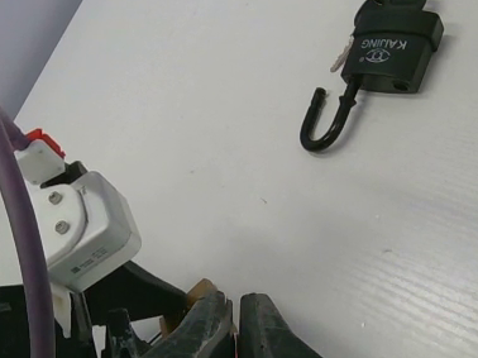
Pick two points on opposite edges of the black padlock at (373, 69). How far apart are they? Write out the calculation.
Physical size ≈ 5.4 cm
Opposite edges: (347, 55), (415, 92)
Size in the image = √((415 - 347)² + (92 - 55)²) = 77 px
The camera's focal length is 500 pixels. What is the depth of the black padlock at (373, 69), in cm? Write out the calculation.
Distance from the camera = focal length · physical size / size in the image = 500 · 5.4 / 77 = 35.1 cm
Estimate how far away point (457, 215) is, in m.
0.284
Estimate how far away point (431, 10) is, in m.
0.345
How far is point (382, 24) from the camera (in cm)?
32.8
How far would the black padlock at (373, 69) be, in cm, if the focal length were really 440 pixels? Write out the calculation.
Distance from the camera = focal length · physical size / size in the image = 440 · 5.4 / 77 = 30.9 cm
